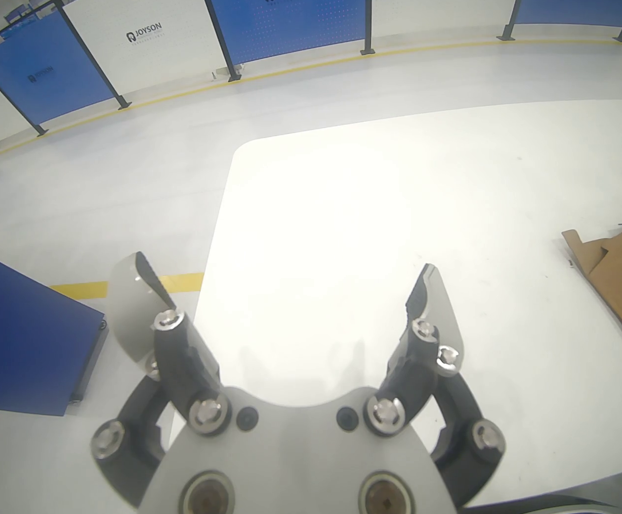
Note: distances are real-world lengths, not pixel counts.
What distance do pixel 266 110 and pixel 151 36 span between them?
65.38 inches

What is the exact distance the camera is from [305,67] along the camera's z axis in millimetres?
2534

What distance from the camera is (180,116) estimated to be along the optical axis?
7.595ft

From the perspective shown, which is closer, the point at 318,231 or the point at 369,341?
the point at 369,341

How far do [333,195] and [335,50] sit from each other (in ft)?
10.036

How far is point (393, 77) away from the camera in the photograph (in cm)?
211.0

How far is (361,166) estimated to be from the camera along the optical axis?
429mm

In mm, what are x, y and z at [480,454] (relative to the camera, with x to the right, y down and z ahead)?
(45, 52, 59)

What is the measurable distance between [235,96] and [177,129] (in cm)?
70.5

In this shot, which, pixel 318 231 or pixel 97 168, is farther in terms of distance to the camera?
pixel 97 168

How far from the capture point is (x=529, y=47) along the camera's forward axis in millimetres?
2185

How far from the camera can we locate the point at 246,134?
1.930 meters

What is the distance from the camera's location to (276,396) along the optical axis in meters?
0.245

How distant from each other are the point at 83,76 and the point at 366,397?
4290 millimetres

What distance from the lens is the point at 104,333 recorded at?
1228mm

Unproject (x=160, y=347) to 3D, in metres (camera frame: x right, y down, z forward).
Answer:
(-0.050, 0.030, 0.075)

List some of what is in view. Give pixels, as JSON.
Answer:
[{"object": "carton", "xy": [601, 270]}]

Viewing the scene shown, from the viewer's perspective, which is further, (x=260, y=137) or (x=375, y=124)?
(x=260, y=137)
